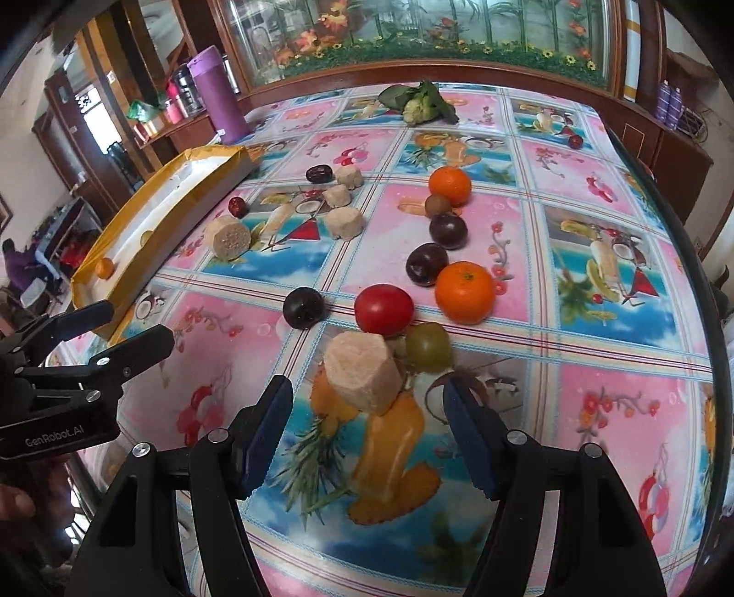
Looking at this photo, would you say the cut cylinder chunk @ x=363, y=372 is nearer to the camera than the red tomato @ x=383, y=309? Return a boolean. True
Depth-wise, the green round fruit @ x=429, y=345 or point x=252, y=301: which comes first? The green round fruit @ x=429, y=345.
Is it the case that the orange @ x=464, y=293 is closer to the camera than point x=148, y=156? Return a boolean. True
Guess how far point x=590, y=318 is from the lens. 13.9cm.
How far away from the viewer does point x=365, y=510 sit? 10.9cm.
Tell me: point x=172, y=241 or point x=359, y=66, which is nearer the camera? Point x=172, y=241.
